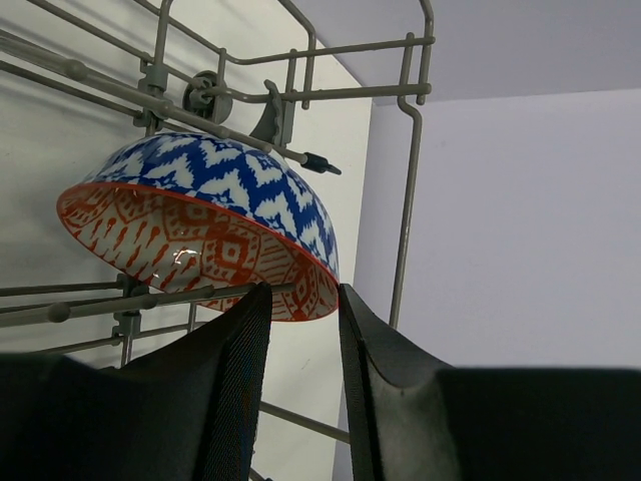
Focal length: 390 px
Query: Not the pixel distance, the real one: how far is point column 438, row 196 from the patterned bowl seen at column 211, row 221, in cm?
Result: 42.5 centimeters
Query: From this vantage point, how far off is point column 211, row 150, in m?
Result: 0.128 meters
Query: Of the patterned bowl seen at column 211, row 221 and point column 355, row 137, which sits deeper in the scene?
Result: Point column 355, row 137
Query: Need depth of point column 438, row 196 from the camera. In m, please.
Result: 0.561 meters
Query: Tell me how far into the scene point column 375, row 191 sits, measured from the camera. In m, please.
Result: 0.603 meters
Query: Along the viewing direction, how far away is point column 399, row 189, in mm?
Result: 588 millimeters
